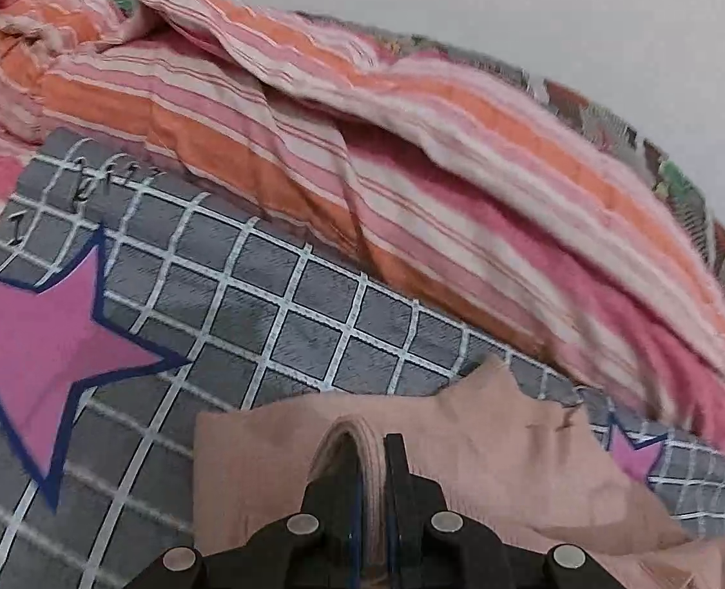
Prompt: The surface at <220, 577> closer than 90 mm to the lens? (yes/no)
Response: Yes

Prompt: Depth of the surface at <458, 220> from the viewer (millimetres)?
Response: 277 mm

Prompt: From the viewpoint of this shot, is the surface at <620, 168> under 770 mm away? (yes/no)
Response: Yes

